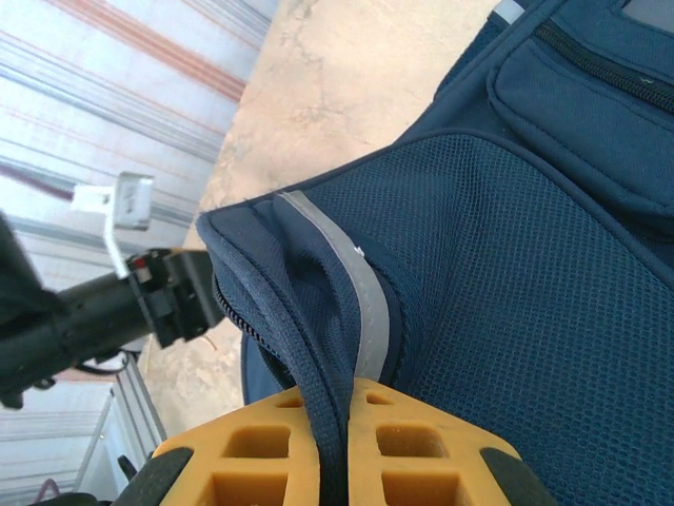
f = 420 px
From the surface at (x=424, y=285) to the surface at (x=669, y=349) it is 2.7 inches.
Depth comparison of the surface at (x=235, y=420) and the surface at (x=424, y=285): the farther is the surface at (x=424, y=285).
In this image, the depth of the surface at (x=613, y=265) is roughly 5.2 inches.
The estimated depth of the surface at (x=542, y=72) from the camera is 7.4 inches.
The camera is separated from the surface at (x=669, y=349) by 4.5 inches.
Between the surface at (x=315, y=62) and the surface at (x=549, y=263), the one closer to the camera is the surface at (x=549, y=263).
